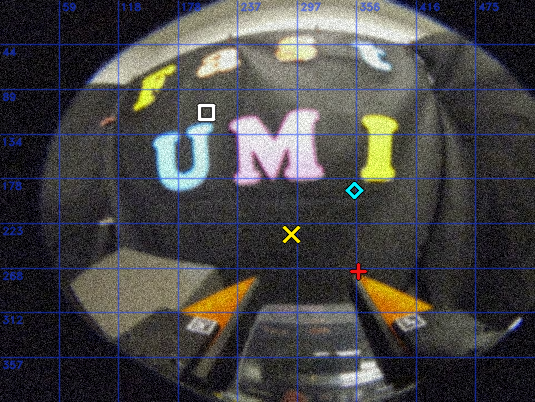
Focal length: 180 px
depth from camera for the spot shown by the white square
67.9cm

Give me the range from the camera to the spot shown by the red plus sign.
70.7cm

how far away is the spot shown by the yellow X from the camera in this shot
73.0cm

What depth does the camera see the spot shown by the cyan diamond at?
63.9cm

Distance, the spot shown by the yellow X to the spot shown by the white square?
71.3cm

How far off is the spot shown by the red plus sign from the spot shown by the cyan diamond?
43.0cm

